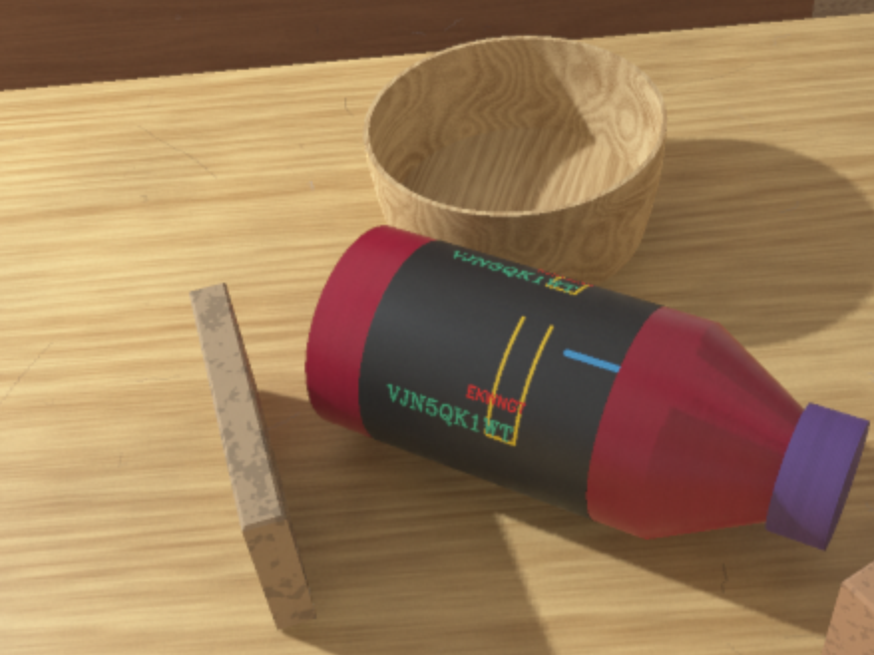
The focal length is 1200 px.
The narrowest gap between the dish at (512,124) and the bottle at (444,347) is 0.5 inches.
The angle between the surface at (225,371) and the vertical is 90°.
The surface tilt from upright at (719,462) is 34°.
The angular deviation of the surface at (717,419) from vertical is 53°.
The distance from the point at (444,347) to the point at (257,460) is 1.9 inches.
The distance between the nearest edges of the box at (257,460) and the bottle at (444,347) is 0.5 inches.
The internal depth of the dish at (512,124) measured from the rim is 1.2 inches.
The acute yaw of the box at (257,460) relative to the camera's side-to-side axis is 74°.
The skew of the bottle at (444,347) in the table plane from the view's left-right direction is 29°.
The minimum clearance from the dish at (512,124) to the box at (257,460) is 2.2 inches.
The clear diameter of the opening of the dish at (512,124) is 3.3 inches.
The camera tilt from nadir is 46°.
